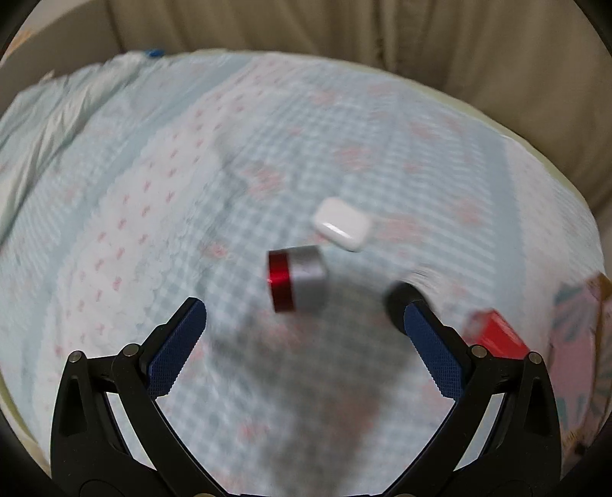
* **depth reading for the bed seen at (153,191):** 25.3 centimeters
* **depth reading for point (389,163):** 28.8 centimeters
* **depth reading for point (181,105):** 34.6 centimeters
